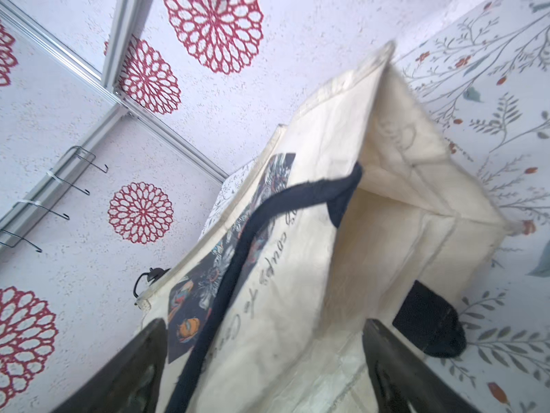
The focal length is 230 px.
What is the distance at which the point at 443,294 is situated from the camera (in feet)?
0.606

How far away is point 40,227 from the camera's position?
495 mm

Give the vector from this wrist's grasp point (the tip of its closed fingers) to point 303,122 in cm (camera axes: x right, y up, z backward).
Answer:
(3.0, 12.4, -12.6)

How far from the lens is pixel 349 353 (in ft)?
0.667

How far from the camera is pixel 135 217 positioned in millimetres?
636

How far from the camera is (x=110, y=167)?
615 mm

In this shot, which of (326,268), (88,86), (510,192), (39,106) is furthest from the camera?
(88,86)

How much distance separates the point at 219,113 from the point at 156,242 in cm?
39.2

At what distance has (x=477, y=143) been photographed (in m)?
0.231

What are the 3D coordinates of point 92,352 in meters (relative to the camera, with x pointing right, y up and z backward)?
(-0.419, -0.312, -0.517)

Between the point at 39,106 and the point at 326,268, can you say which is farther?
the point at 39,106

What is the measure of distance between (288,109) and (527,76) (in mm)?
428

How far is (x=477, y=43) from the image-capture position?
0.969ft

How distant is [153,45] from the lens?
524 mm

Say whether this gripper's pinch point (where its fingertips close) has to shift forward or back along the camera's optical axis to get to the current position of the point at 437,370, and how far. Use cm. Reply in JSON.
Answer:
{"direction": "forward", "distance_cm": 7.3}

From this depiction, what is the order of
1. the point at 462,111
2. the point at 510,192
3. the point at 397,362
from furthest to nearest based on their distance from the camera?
the point at 462,111 → the point at 510,192 → the point at 397,362

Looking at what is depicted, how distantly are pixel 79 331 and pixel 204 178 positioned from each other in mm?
507

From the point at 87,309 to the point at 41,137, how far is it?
15.72 inches

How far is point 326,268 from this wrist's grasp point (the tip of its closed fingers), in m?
0.040

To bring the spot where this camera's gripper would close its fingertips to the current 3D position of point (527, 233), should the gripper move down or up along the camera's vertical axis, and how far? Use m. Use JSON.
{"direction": "up", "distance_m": 0.031}

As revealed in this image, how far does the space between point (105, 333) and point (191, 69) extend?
629mm

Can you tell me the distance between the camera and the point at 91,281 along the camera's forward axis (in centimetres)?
54.1

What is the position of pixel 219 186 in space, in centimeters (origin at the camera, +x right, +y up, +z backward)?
(-20.8, 7.0, -84.5)

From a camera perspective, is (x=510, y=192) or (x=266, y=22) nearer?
(x=510, y=192)

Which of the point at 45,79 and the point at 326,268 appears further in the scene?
the point at 45,79

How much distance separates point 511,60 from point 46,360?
0.878m

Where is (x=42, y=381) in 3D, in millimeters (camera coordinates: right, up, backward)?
(-476, -333, -457)
